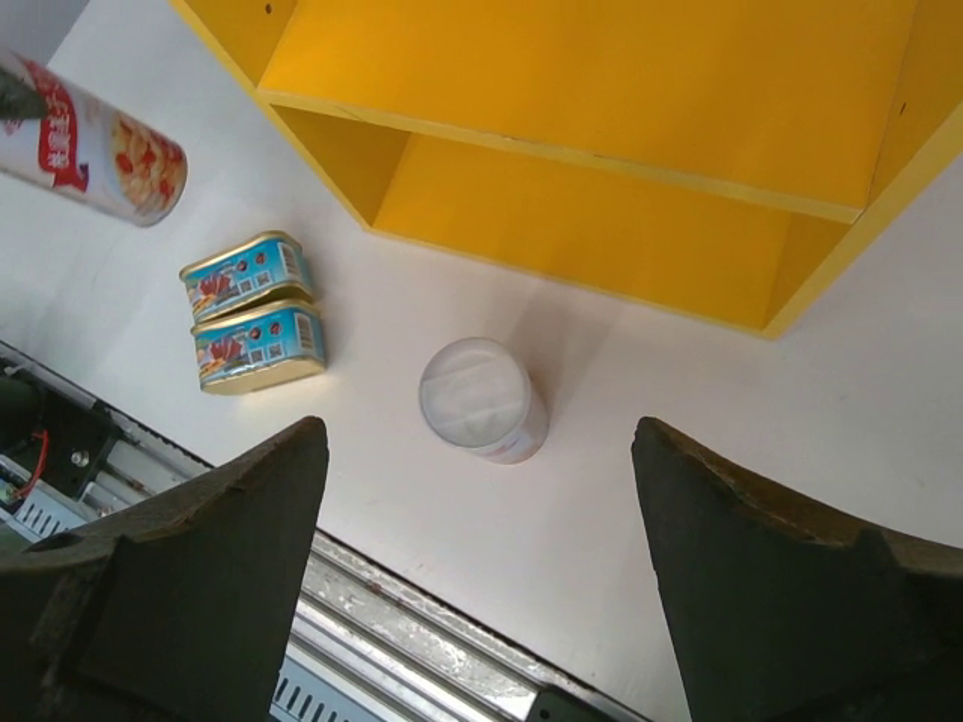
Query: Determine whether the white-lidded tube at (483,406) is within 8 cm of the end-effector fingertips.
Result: Nope.
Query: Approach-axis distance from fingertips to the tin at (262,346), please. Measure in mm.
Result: Around 212 mm.
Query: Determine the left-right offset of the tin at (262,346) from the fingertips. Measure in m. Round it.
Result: Left: 0.17 m.
